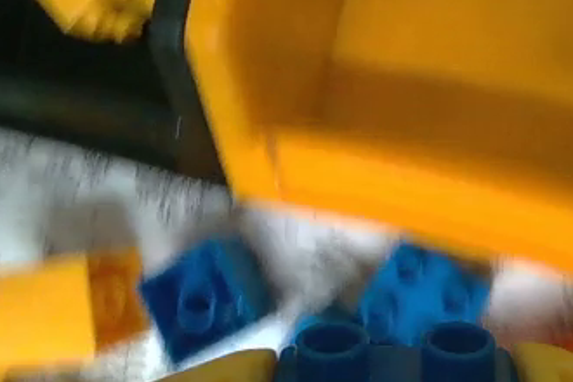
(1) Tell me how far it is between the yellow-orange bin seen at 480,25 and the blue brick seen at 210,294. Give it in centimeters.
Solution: 12.0 cm
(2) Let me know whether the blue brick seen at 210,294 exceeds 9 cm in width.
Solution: No
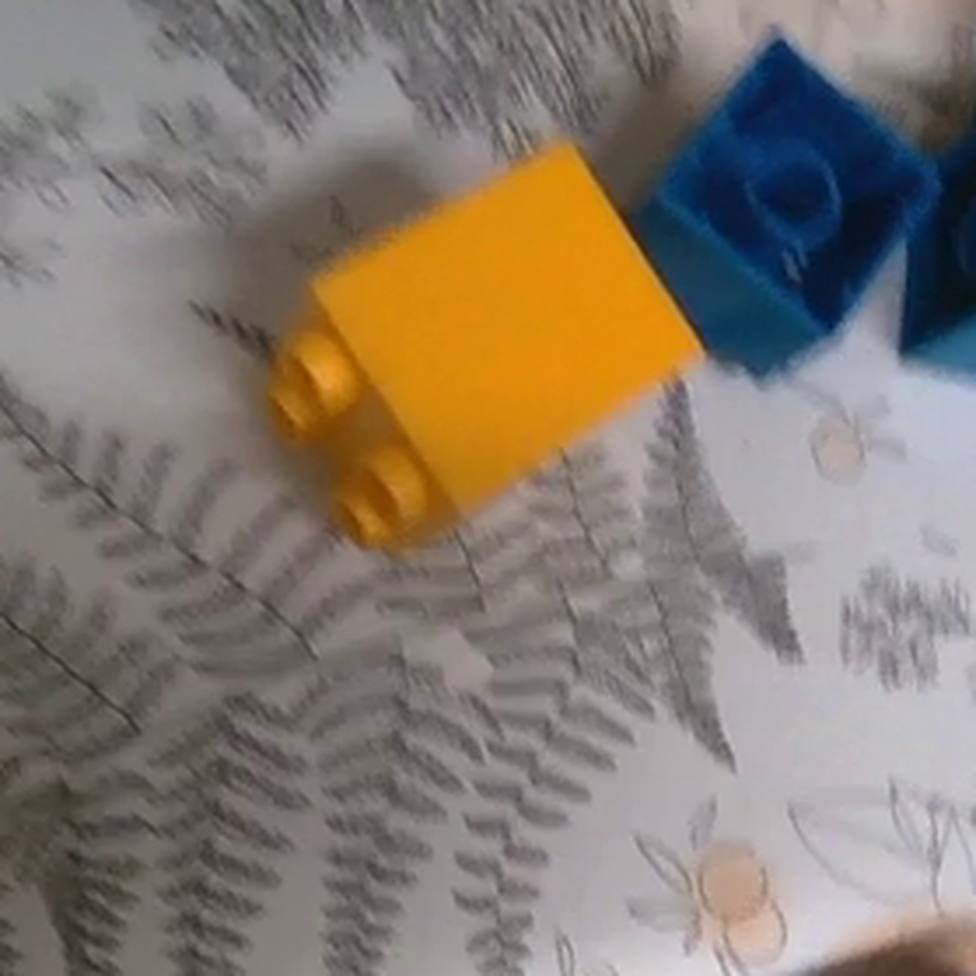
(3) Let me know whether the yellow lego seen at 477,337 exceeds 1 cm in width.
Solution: Yes
